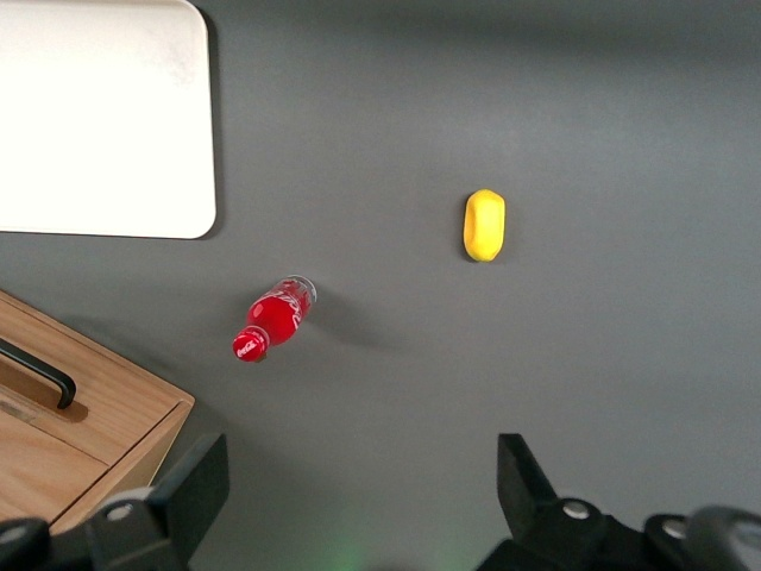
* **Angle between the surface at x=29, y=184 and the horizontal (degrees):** 0 degrees
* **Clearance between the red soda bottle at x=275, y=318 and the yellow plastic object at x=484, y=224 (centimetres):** 18.9cm
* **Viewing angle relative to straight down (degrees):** 14 degrees
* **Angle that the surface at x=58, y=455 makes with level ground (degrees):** 89 degrees
